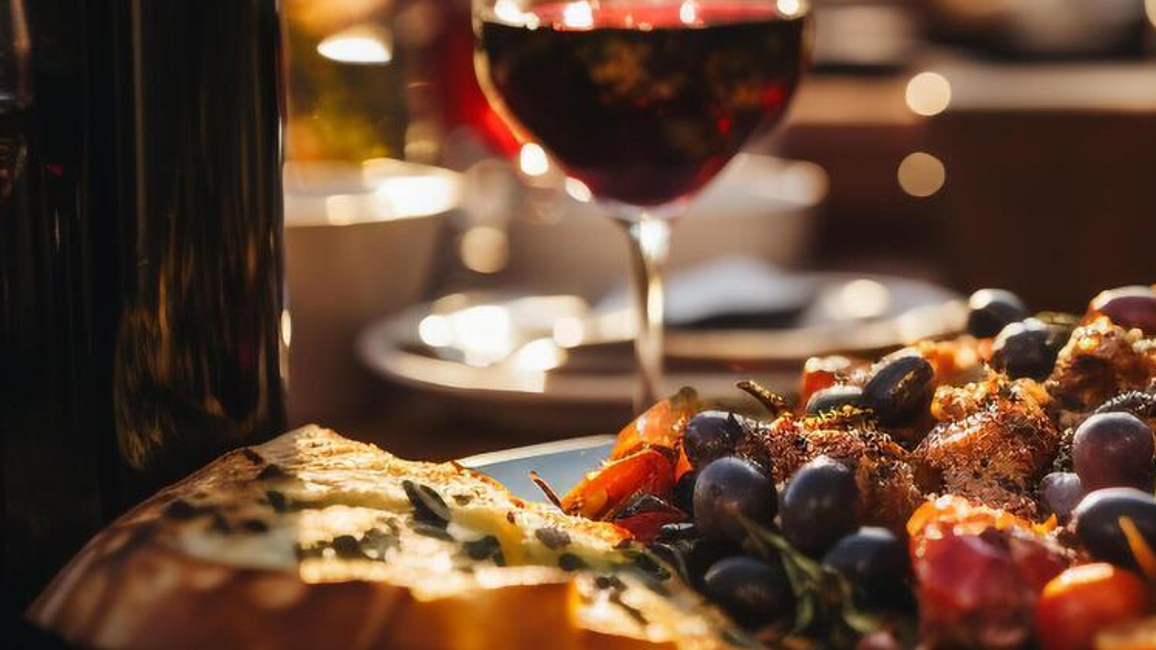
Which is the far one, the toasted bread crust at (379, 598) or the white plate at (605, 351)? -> That would be the white plate.
